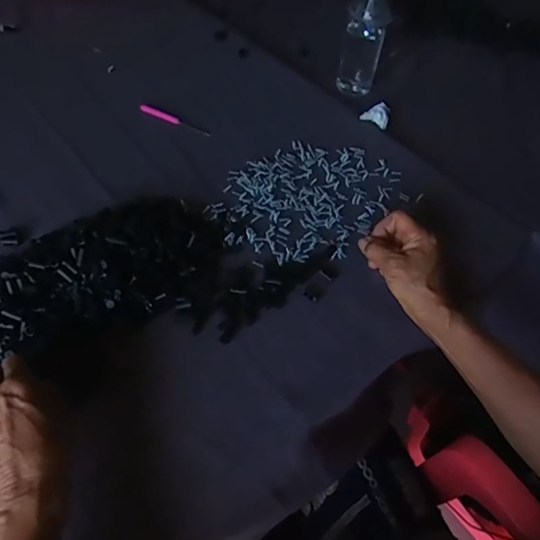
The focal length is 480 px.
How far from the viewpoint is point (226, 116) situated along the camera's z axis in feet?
2.268

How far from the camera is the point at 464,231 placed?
644 millimetres

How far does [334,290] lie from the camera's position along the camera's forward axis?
20.21 inches

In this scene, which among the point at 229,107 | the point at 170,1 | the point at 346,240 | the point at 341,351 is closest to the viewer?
the point at 341,351

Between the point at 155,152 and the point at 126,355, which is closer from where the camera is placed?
the point at 126,355

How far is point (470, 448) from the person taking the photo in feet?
1.493

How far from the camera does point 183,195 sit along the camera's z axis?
59.0cm

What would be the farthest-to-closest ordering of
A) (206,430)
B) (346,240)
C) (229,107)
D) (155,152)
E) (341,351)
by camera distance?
1. (229,107)
2. (155,152)
3. (346,240)
4. (341,351)
5. (206,430)

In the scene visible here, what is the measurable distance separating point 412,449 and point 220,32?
2.761 feet

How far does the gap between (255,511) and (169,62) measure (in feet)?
2.177

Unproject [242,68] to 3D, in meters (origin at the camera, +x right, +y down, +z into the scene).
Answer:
(-0.045, -0.332, 0.786)

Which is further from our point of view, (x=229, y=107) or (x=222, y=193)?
(x=229, y=107)

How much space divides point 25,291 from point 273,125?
0.401 m

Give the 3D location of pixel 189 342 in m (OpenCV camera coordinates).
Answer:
(-0.076, 0.069, 0.462)

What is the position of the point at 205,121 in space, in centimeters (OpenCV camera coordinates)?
(-9.1, -21.1, 68.2)

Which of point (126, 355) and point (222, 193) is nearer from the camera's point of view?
point (126, 355)

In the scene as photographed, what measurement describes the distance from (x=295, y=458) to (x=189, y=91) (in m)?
0.552

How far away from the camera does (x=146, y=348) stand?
1.476 feet

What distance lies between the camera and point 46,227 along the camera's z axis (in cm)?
54.9

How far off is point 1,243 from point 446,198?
0.551 m

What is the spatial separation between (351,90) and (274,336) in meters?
0.511

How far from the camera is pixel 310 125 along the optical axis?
691mm

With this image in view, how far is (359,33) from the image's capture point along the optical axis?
0.729 metres
